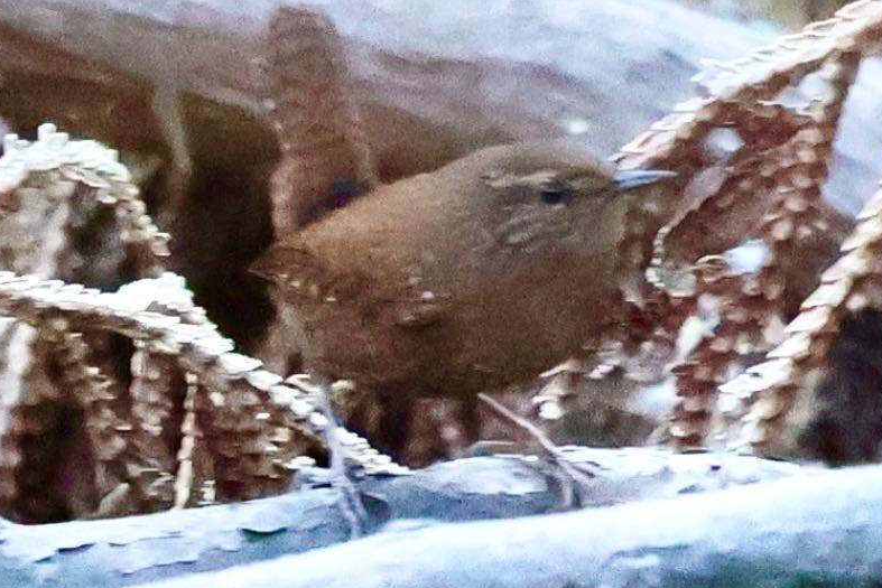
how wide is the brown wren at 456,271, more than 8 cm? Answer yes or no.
No.
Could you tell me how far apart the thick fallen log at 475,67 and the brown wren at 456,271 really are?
Measured in 3D, the distance from the thick fallen log at 475,67 to the brown wren at 456,271 is 4.4 cm.
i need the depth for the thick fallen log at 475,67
Measured from the camera, the thick fallen log at 475,67 is 37.8 cm away.
